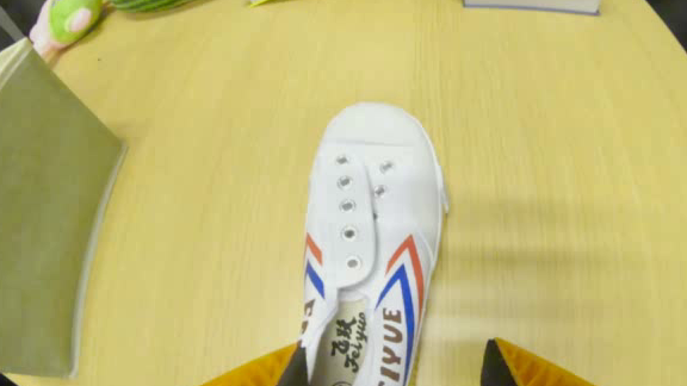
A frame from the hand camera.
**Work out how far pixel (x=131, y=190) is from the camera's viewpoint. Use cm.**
34.1 centimetres, roughly.

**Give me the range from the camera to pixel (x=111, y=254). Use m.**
Maybe 0.311 metres.

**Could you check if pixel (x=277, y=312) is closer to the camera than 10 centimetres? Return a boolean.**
False

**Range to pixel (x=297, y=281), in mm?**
269 millimetres or so.

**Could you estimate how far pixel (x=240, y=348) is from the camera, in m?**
The depth is 0.253 metres.

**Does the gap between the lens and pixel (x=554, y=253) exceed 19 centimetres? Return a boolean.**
True

